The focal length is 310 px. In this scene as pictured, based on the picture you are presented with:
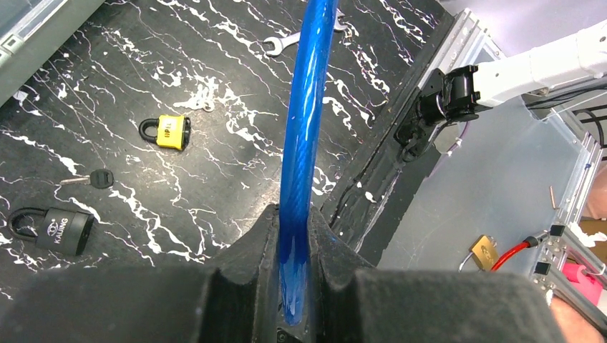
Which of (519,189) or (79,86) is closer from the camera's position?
(79,86)

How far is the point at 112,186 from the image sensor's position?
43.7 centimetres

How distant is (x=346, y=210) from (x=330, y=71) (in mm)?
262

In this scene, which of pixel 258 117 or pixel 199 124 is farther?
pixel 258 117

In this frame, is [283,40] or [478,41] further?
[478,41]

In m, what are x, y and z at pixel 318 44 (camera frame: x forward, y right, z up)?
(0.114, 0.008, 0.048)

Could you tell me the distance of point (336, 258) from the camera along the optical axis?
83 millimetres

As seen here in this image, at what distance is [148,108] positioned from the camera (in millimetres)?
463

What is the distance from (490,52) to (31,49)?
0.881m

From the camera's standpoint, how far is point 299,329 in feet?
1.699

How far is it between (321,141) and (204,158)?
0.206 m

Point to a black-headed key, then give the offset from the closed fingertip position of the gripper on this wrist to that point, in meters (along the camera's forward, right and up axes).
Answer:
(95, 181), offset (0.277, -0.279, 0.008)

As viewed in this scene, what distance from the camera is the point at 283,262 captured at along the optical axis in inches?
4.87

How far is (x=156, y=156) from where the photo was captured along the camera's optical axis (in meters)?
0.460

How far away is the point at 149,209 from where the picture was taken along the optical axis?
1.482 ft

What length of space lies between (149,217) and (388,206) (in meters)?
0.417

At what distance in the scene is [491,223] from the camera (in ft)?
2.265

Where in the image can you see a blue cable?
(303, 128)

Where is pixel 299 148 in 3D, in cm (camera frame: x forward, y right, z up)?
(11.4, 0.1, 0.9)
